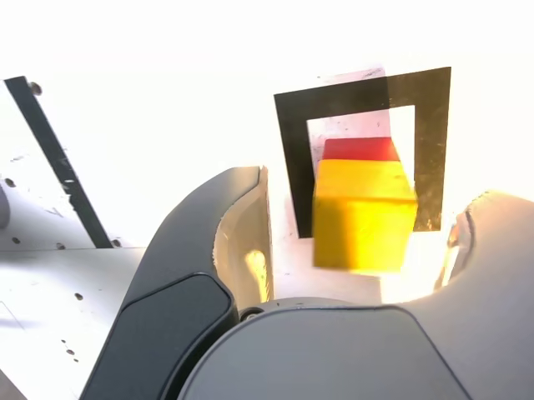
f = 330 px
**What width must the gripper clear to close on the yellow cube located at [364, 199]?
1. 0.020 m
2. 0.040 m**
2

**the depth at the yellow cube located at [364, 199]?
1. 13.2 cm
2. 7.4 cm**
1

